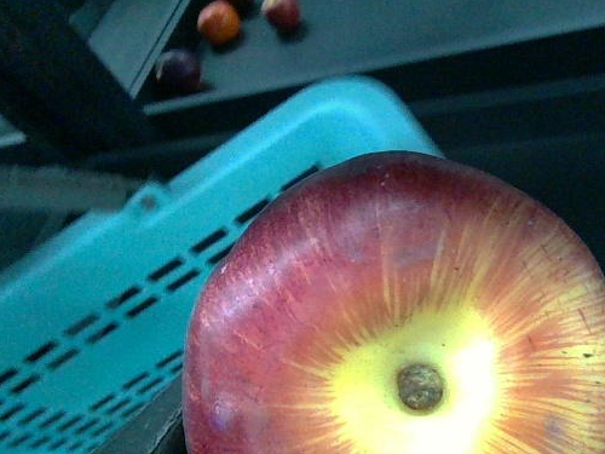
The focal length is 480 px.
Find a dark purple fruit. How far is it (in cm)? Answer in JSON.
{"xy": [176, 68], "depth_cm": 88.2}
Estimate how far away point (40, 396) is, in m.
0.29
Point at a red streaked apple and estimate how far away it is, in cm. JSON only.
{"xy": [409, 367], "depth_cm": 6.6}
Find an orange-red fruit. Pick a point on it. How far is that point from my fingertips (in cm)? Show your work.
Where the fingertips would meet: pixel (392, 370), depth ≈ 10.0 cm
Orange-red fruit: pixel (219, 21), depth ≈ 95.7 cm
Forward = object depth - fingertip depth = 95.7 - 10.0 = 85.7 cm
Right of the fingertips ≈ -27.8 cm
Down from the fingertips ≈ -50.5 cm
Distance = √(forward² + right² + down²) = √(85.7² + (-27.8)² + (-50.5)²) = 103.3 cm
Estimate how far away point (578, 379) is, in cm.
6.4
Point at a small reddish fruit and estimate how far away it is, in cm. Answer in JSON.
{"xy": [283, 7], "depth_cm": 90.2}
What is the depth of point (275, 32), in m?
0.95
